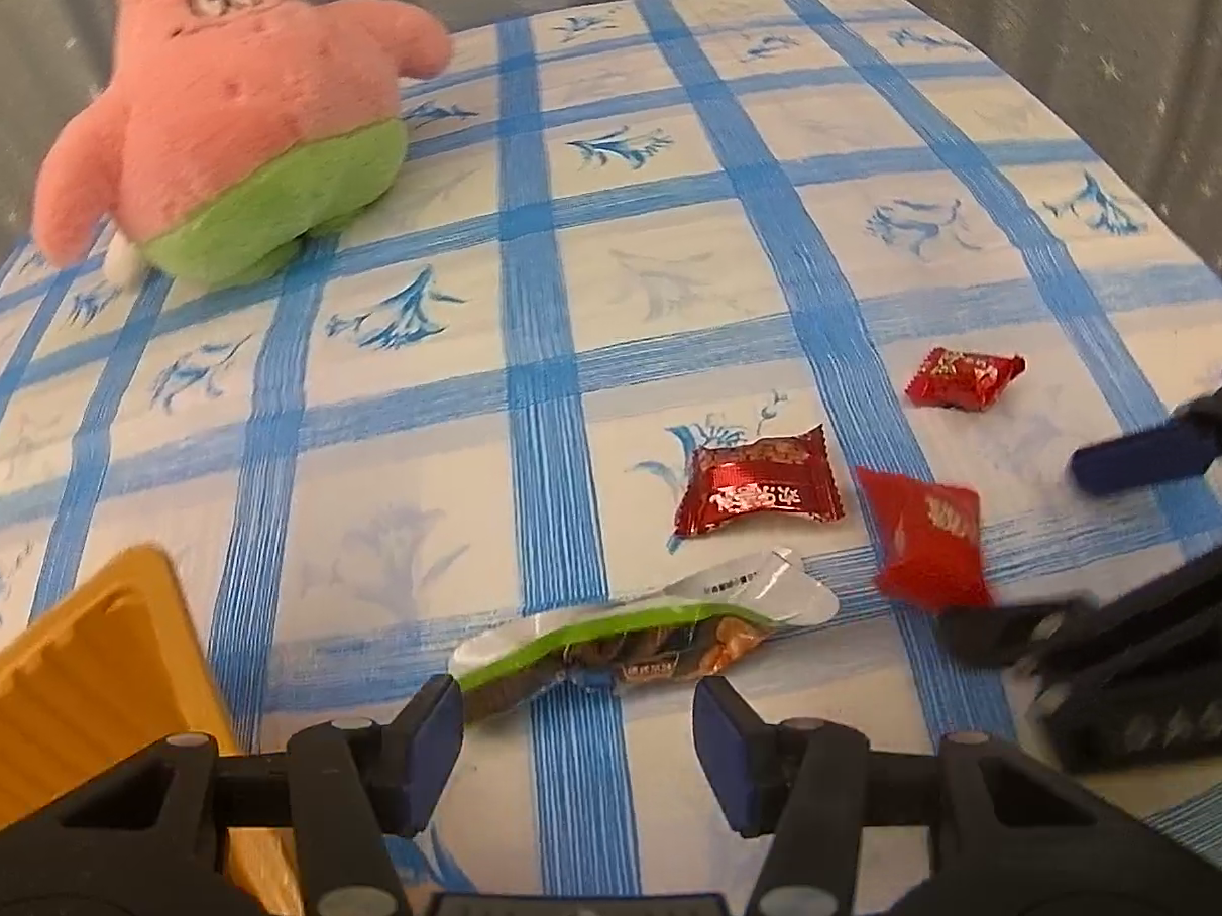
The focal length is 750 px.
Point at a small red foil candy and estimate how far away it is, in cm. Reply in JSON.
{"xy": [769, 472], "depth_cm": 23.8}
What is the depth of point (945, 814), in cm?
7.5
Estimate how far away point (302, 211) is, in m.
0.339
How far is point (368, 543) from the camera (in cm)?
26.9
